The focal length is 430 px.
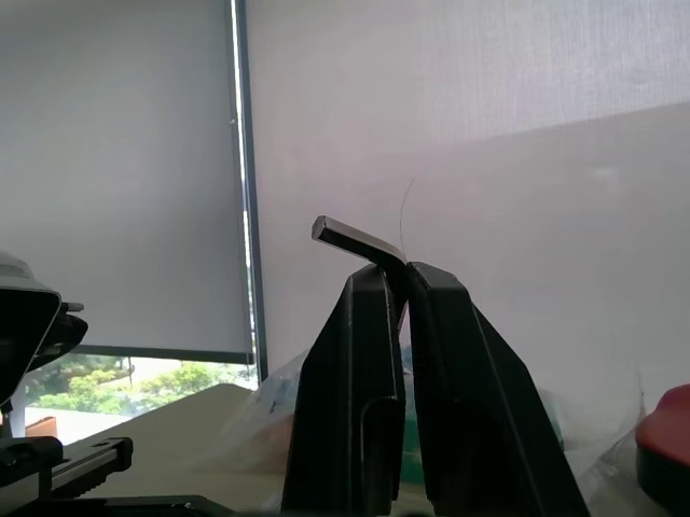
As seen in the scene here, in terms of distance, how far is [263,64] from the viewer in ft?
2.52

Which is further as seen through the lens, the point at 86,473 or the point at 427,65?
the point at 427,65

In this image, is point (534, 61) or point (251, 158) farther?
point (251, 158)

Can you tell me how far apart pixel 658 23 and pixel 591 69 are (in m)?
0.08

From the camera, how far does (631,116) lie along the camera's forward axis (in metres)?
0.53

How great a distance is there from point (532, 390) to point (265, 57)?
81.6 centimetres

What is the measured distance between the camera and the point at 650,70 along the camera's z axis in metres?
0.52

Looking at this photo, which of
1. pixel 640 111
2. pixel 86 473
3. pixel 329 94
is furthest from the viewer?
pixel 329 94

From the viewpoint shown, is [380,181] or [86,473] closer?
[86,473]

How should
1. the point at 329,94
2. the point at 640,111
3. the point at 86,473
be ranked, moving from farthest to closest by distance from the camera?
the point at 329,94 > the point at 640,111 > the point at 86,473

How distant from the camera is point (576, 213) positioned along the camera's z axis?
57.0 cm

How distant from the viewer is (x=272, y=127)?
0.78m

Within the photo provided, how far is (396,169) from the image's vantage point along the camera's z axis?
2.243 feet

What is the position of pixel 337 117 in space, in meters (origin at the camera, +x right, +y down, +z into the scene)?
(-0.003, -0.238, 0.722)

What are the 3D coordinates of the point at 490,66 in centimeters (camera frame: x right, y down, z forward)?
(21.2, -27.2, 59.9)

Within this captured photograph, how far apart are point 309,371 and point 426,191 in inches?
24.57

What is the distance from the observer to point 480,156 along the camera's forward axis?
2.035ft

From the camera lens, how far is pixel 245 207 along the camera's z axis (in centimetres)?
83.0

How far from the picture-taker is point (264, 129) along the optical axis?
781mm

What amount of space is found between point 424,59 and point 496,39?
0.344 feet

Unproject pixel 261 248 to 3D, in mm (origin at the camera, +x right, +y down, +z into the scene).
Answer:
(-147, -19, 806)

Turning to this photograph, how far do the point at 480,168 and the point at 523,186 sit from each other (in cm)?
6.6
